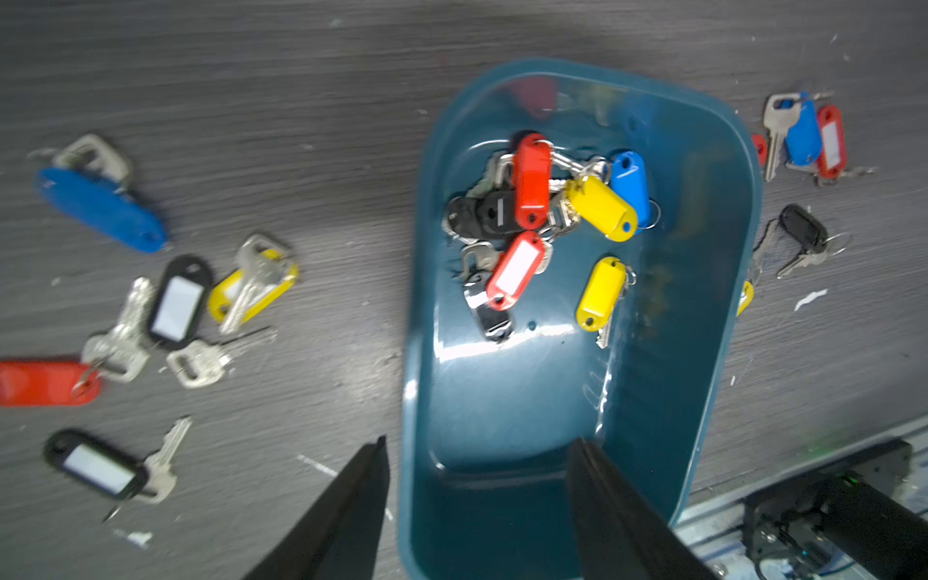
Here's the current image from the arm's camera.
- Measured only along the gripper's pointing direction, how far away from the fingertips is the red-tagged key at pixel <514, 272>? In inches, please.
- About 4.3 inches, forward only.
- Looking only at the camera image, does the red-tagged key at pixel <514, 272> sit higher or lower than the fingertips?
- In the camera image, the red-tagged key at pixel <514, 272> appears higher than the fingertips.
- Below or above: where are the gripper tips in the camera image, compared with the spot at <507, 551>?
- In the camera image, the gripper tips are above the spot at <507, 551>.
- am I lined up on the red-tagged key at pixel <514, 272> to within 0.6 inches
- No
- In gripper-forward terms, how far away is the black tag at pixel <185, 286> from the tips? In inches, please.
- Around 3.2 inches to go.
